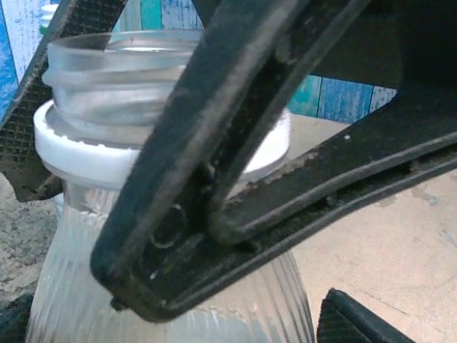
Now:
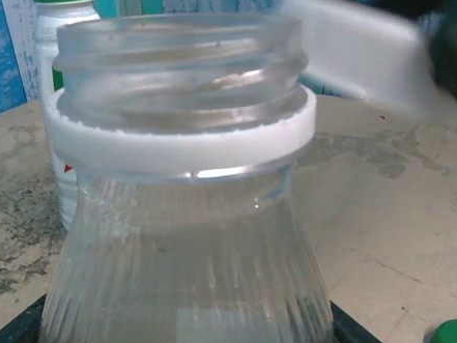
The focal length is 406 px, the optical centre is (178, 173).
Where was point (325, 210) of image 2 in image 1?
[317, 238]
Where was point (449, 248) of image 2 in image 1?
[435, 280]
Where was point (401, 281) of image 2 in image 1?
[388, 313]
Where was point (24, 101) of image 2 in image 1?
hidden
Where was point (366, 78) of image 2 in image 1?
moved
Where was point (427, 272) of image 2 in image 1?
[413, 304]
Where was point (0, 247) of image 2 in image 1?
out of view
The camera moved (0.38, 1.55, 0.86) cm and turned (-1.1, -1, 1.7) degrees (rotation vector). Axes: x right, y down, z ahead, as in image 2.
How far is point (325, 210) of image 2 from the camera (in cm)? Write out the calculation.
In image 1: (317, 238)
Lens distortion: small
Without the rotation = (317, 238) rotated by (1.1, 1, -1.7) degrees = (326, 226)
Parallax in y = 226 - 210 = 16 px
Pixels from centre = 226 - 173 = 53 px
Depth = (focal length · move down - pixels from centre · move ahead) / parallax = (406 · 1.55 - 53 · 0.86) / 16 = (629.3 - 45.58) / 16 = 583.72 / 16 = 36.5 cm
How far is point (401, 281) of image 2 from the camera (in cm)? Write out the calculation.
In image 1: (388, 313)
Lens distortion: small
Without the rotation = (388, 313) rotated by (1.1, 1, -1.7) degrees = (400, 299)
Parallax in y = 299 - 281 = 18 px
Pixels from centre = 299 - 173 = 126 px
Depth = (focal length · move down - pixels from centre · move ahead) / parallax = (406 · 1.55 - 126 · 0.86) / 18 = (629.3 - 108.36) / 18 = 520.94 / 18 = 28.9 cm
